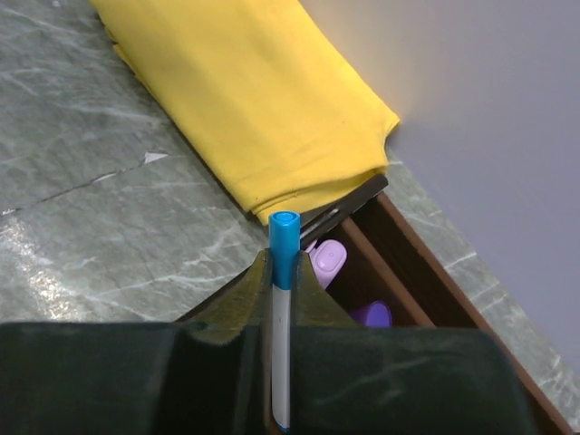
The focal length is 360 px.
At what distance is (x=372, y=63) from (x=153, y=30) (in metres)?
0.260

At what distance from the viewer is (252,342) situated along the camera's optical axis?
87mm

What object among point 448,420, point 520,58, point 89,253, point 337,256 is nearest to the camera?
point 448,420

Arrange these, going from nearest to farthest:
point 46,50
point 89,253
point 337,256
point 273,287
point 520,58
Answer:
point 273,287
point 337,256
point 89,253
point 46,50
point 520,58

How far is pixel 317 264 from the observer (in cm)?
16.4

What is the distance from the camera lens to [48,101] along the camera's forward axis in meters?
0.275

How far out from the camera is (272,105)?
350 mm

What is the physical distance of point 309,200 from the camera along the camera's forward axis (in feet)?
1.052

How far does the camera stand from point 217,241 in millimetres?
289

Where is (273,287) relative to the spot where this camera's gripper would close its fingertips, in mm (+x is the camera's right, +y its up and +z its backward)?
(-4, -10, 7)

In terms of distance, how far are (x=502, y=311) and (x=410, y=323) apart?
1.045 ft

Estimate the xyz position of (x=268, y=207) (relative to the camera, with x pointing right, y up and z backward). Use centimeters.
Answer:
(-2.3, 0.7, -29.4)

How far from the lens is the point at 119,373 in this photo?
3.3cm

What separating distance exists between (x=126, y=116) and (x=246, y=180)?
0.118 m

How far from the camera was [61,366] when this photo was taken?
3.2cm

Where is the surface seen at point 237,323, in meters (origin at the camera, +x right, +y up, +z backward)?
(-0.013, -0.024, -0.077)

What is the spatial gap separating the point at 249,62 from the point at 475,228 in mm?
334

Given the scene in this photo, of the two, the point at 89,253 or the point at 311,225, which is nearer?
the point at 311,225

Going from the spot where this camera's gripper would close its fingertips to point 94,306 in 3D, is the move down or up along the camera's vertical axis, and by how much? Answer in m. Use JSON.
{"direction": "down", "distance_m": 0.040}

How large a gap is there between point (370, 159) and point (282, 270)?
251 mm

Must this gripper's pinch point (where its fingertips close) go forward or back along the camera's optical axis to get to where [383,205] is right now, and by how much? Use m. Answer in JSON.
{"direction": "forward", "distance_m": 0.051}

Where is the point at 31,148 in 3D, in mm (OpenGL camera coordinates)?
(-190, 48, -253)

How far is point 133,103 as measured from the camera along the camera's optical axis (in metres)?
0.312

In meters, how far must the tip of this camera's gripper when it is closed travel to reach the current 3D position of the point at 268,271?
0.027

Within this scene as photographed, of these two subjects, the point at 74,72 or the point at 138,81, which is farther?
the point at 138,81

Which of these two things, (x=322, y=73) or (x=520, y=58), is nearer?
(x=520, y=58)

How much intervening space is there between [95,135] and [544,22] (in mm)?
408
